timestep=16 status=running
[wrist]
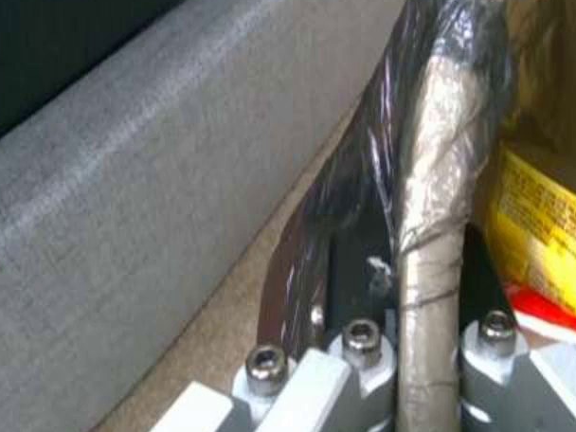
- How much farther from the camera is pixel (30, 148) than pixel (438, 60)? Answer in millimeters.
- 175 mm
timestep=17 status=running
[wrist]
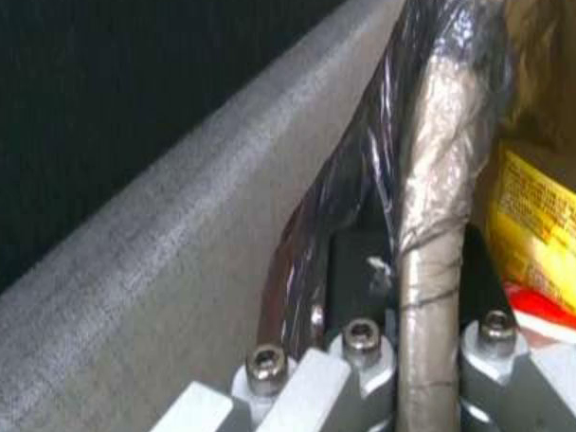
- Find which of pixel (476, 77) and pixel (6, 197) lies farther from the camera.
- pixel (6, 197)
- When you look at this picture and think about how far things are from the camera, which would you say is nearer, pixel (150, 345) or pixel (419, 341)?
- pixel (419, 341)
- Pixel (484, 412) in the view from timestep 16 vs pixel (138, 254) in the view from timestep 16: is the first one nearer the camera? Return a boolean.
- true
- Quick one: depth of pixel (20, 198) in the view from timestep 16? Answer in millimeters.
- 260 mm
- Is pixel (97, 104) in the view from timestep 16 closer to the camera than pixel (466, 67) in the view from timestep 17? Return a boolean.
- false
